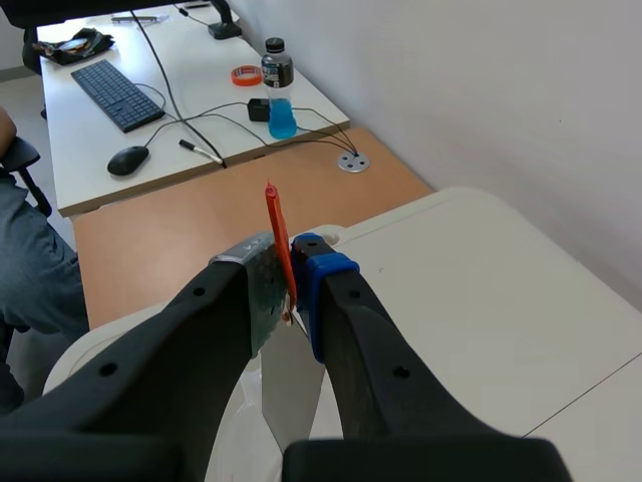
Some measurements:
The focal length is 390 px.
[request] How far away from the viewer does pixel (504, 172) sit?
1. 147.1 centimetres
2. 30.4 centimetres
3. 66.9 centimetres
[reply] 3
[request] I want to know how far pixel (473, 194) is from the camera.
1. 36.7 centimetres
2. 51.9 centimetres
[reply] 2
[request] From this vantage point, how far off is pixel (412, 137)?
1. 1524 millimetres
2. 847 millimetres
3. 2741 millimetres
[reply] 2
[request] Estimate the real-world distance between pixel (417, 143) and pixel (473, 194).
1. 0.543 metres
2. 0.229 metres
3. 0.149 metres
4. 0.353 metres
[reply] 4
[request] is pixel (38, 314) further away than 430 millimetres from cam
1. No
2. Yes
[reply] 2
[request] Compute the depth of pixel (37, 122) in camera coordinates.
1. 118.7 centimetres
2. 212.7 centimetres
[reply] 2
